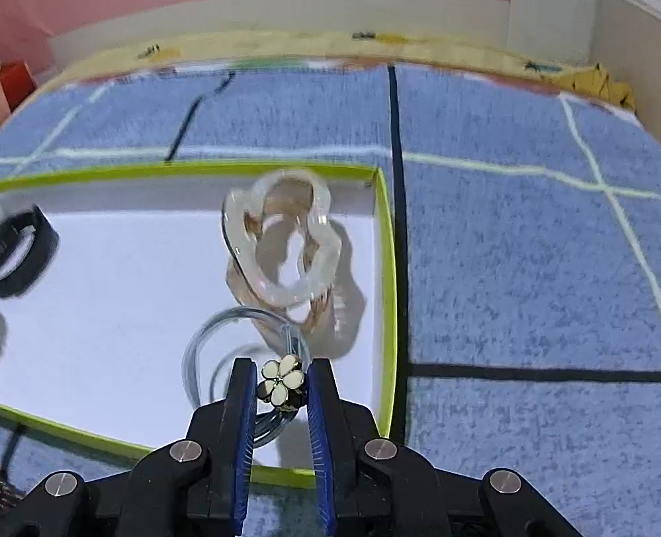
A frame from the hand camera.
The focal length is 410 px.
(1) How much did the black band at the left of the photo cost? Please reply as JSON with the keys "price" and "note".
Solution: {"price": null, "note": "The photo doesn't show what the black band cost, so I can't tell."}
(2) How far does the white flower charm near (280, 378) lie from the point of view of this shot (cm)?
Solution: 11.6 centimetres
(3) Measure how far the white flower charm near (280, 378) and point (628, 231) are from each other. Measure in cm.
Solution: 25.5 centimetres
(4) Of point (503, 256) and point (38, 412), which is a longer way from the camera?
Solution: point (503, 256)
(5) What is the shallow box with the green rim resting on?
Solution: A blue cloth with black and pale lines
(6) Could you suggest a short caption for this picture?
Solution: Gripper reaching into a tray of accessories
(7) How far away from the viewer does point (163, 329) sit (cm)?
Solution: 17.6 centimetres
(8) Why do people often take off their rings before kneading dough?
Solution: Sticky dough can get caught in the rings and be hard to clean out.
